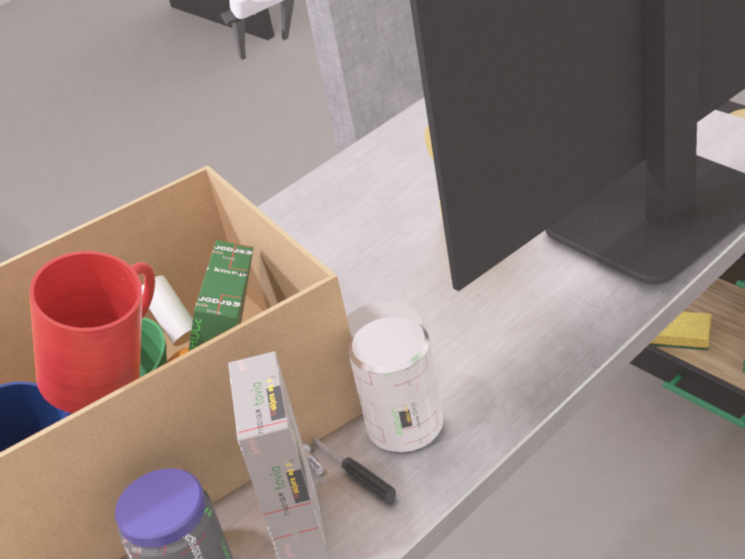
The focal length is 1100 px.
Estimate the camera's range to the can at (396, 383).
Approximately 38.3 in
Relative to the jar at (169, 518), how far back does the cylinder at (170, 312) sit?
Approximately 8.3 in
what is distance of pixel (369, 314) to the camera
Approximately 46.9 in
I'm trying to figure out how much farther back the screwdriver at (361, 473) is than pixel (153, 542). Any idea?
Approximately 5.4 in
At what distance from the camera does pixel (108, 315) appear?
Approximately 39.0 in
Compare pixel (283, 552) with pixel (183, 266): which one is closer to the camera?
Pixel (283, 552)
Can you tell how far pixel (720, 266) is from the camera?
Approximately 46.7 in
